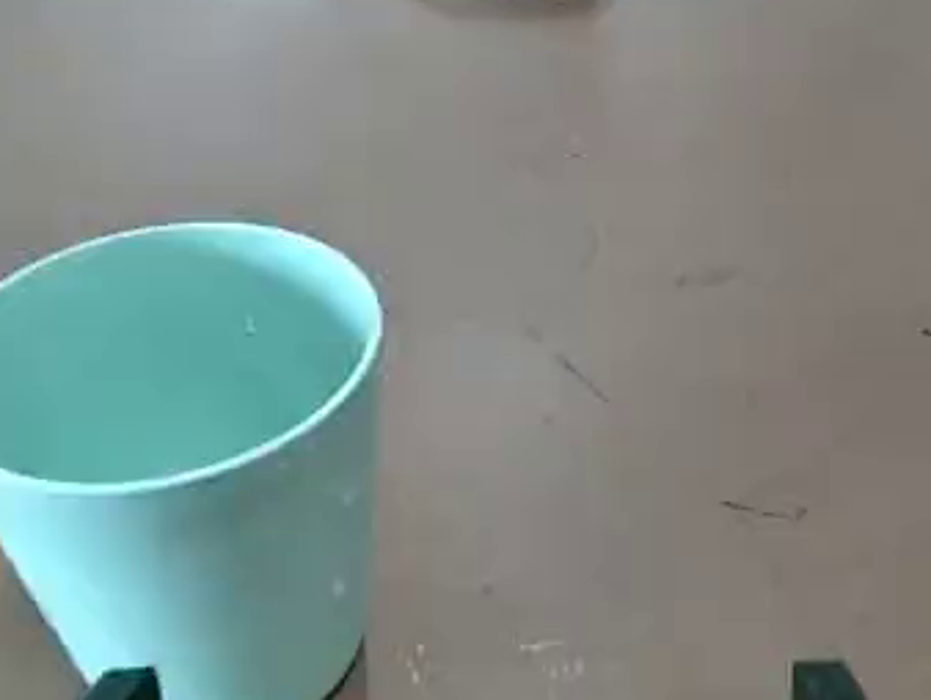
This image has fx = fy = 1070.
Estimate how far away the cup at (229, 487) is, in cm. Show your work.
True size ~ 10.0 cm
Edges: (81, 245), (343, 673)
Size in pixels = sqrt((343 - 81)**2 + (673 - 245)**2) = 502 px
Distance = focal length * true size / size in pixels = 1070 * 10.0 / 502 = 21.3 cm
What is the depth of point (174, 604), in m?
0.175
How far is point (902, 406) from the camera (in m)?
0.299
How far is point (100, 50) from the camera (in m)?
0.504
